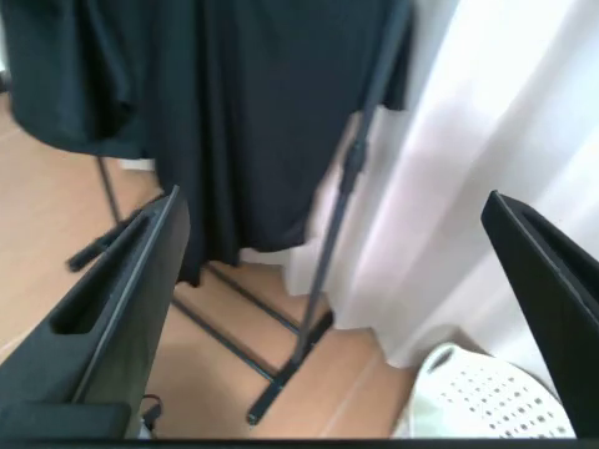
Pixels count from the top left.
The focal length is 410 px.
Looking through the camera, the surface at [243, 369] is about 1.13m away.
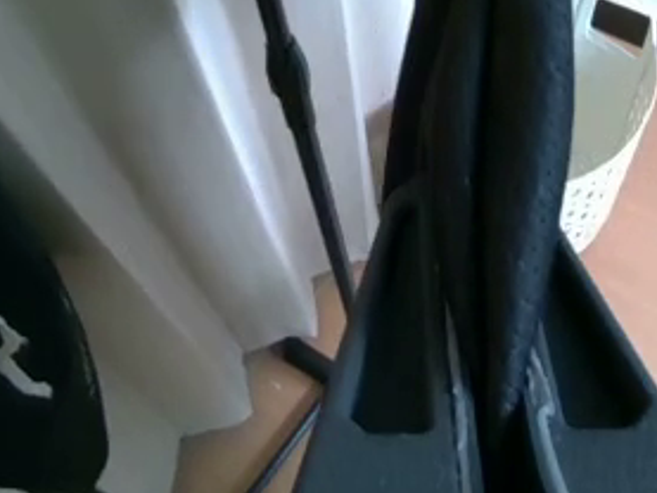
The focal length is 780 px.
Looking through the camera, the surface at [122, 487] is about 1.12m away.
